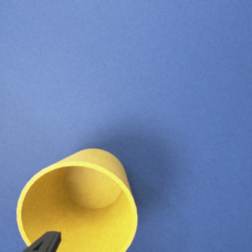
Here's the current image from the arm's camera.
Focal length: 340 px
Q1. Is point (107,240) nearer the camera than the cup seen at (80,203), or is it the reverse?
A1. point (107,240)

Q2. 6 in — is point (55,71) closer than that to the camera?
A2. no

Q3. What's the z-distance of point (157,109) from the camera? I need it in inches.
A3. 12.2 in

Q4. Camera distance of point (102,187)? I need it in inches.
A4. 12.8 in

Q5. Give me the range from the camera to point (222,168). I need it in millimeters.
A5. 318 mm

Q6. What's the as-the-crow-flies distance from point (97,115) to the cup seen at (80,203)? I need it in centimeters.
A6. 8.8 cm

